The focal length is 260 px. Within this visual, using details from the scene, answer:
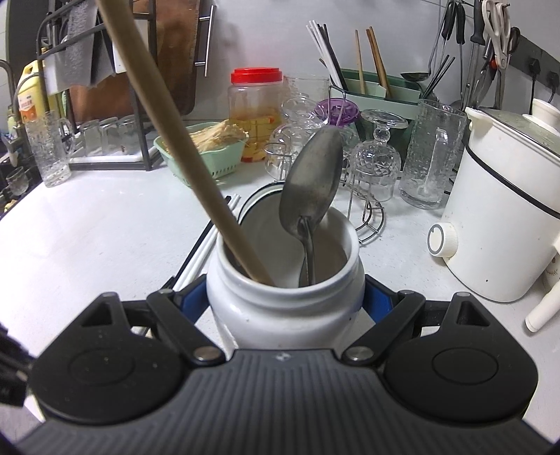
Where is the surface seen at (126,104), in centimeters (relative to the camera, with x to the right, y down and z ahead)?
(-32.9, -23.5, 43.5)

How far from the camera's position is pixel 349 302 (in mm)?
96

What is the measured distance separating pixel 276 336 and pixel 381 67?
15.91 inches

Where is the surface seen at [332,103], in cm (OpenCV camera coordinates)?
(6.4, -14.6, 30.8)

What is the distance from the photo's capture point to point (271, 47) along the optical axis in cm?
42.1

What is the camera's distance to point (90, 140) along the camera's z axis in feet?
1.490

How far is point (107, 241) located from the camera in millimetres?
277

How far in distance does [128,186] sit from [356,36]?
1.537 feet

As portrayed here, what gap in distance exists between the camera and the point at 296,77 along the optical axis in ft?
1.449

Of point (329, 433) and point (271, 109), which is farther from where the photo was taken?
point (271, 109)

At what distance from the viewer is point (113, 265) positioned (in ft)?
0.815

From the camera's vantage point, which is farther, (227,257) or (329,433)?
(227,257)

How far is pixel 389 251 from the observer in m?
0.283

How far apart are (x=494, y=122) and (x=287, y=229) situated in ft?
0.708

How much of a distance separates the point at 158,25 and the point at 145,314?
21.42 inches

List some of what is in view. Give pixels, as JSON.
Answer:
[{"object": "wire rack", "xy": [367, 220]}]

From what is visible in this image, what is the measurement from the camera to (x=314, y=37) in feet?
1.069

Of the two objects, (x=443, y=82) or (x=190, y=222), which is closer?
(x=190, y=222)
